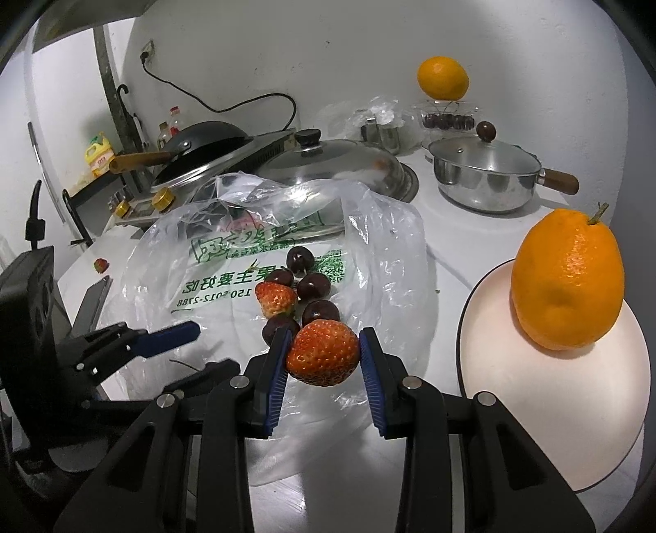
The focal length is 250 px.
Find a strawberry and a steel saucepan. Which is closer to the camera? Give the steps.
Strawberry: at (324, 354), depth ≈ 10.0 cm
Steel saucepan: at (486, 174), depth ≈ 23.2 cm
Comparison: 10.0 < 23.2
Closer: strawberry
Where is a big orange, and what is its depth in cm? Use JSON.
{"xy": [443, 78], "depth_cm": 29.6}
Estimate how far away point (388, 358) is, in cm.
9.4
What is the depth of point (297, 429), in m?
0.138
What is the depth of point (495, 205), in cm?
25.0
